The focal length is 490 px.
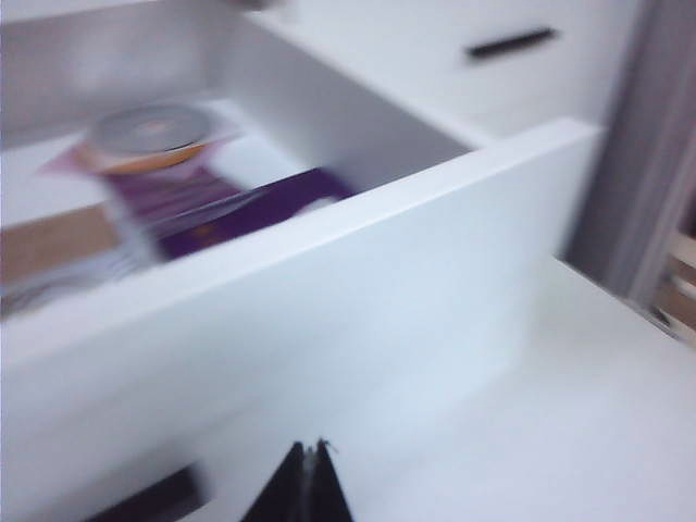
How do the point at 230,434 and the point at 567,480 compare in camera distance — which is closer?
the point at 230,434

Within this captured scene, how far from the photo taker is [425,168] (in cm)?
30.5

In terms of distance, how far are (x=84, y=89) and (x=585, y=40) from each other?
646 mm

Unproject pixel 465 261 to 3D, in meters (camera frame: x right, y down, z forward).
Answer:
(0.052, 0.000, 0.238)

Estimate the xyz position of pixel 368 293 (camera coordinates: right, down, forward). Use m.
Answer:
(0.004, 0.013, 0.205)

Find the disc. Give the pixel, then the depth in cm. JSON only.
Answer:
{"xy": [153, 131], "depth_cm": 47.6}

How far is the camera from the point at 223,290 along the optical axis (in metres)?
0.16

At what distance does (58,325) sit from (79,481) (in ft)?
0.22

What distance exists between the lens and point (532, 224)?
257 millimetres

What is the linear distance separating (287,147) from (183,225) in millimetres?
150

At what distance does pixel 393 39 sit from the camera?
1.660 ft

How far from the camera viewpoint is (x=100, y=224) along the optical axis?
333 millimetres

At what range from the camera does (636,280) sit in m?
1.00

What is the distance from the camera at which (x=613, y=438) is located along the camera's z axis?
439 mm

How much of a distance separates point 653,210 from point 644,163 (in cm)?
9.2

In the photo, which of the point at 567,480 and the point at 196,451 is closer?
the point at 196,451

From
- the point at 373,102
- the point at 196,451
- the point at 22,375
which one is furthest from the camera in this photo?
the point at 373,102

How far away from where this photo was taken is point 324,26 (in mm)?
452
